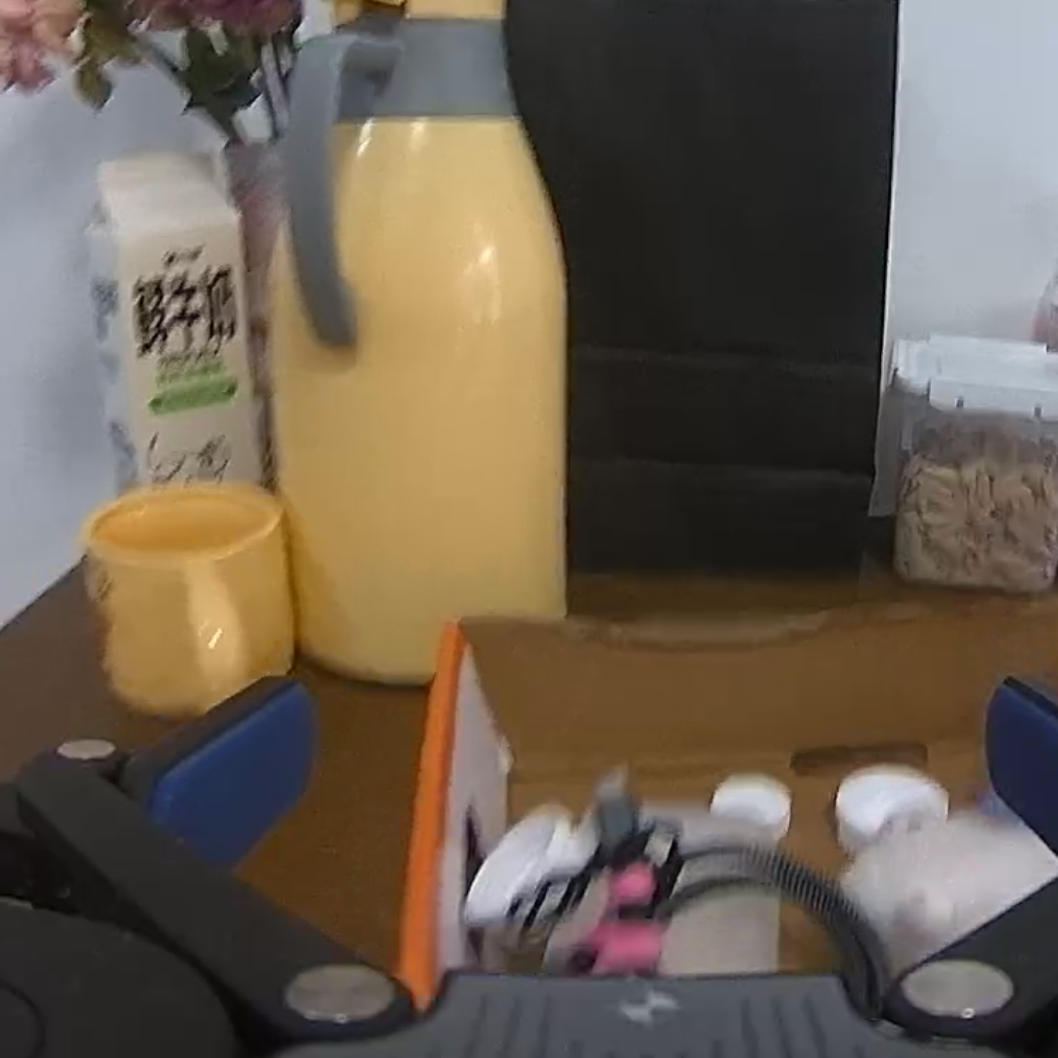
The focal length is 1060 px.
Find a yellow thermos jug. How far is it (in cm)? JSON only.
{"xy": [419, 268], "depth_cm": 42.6}
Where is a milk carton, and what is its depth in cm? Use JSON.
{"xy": [160, 242], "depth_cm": 50.1}
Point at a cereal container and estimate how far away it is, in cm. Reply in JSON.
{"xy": [993, 415], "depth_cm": 55.7}
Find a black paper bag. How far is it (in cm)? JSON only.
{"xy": [710, 133], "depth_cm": 55.1}
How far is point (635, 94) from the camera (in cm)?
55.1
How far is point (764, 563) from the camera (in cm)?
60.1
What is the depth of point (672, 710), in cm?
40.2
